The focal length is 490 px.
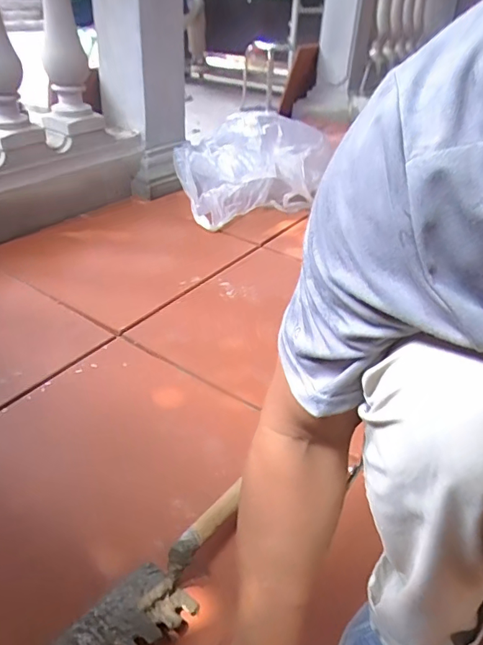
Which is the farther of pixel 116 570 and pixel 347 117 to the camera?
pixel 347 117

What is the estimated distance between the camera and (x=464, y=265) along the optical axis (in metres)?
0.207

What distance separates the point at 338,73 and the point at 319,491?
2.339 m

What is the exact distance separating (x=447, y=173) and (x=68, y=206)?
53.05 inches

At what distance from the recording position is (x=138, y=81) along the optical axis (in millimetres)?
1372

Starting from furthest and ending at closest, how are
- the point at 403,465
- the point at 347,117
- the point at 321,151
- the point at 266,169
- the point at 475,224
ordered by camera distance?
the point at 347,117 > the point at 321,151 > the point at 266,169 > the point at 403,465 > the point at 475,224

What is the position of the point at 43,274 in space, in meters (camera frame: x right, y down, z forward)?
(-0.467, -0.114, 1.145)

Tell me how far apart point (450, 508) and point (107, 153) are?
1.429 meters

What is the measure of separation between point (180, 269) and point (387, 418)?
1072 millimetres

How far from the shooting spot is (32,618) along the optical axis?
0.530 metres

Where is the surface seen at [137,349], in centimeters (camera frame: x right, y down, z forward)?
(-19.5, 5.1, 91.1)

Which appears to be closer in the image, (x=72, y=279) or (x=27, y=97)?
(x=72, y=279)

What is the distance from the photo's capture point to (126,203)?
1466mm

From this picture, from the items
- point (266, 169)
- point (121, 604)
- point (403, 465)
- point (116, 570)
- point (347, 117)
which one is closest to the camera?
point (403, 465)

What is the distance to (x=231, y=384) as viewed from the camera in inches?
33.06

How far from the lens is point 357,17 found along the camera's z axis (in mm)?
2238

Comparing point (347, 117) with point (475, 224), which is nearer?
point (475, 224)

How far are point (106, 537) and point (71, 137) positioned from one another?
1.090 metres

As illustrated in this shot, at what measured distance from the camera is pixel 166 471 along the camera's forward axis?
2.262 ft

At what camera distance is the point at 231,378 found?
85.8cm

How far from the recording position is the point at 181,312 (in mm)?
1025

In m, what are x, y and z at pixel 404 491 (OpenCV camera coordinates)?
(0.089, 0.092, 0.265)

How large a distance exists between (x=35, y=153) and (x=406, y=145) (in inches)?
50.33
